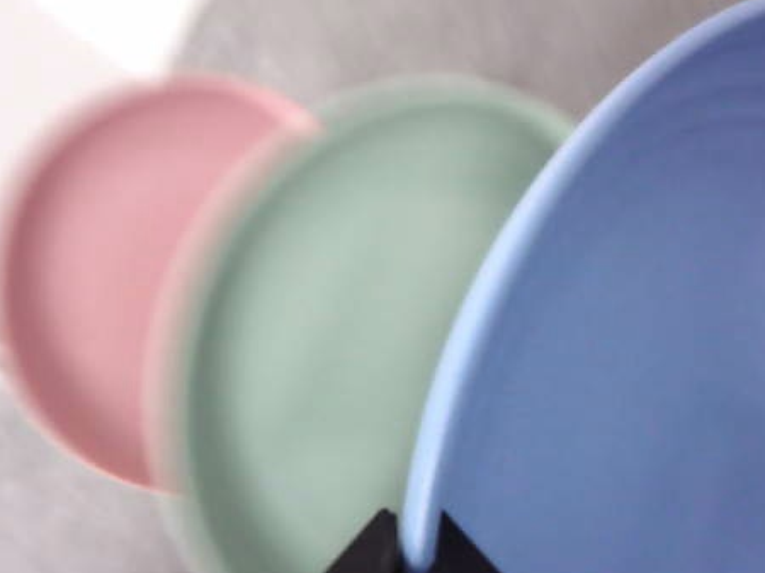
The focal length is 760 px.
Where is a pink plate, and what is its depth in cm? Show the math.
Pixel: (124, 184)
Edges: (43, 424), (201, 78)
Size in the image = sqrt((201 - 43)^2 + (424 - 78)^2) = 380 px
True size ≈ 17.1 cm
Distance from the camera = focal length * true size / size in the image = 760 * 17.1 / 380 = 34.2 cm
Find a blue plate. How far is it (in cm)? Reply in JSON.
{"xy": [679, 429], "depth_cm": 16.0}
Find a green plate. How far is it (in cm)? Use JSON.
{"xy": [317, 318], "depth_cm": 24.1}
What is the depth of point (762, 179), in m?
0.15
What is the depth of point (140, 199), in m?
0.36
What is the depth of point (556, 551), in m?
0.15
